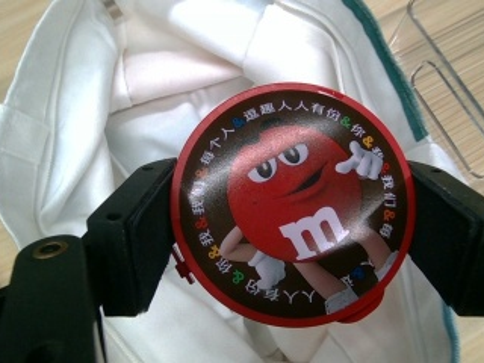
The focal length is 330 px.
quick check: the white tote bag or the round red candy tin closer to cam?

The round red candy tin

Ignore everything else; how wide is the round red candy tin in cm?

Approximately 6.4 cm

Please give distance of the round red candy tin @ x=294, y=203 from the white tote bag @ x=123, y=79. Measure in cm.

Approximately 20.4 cm

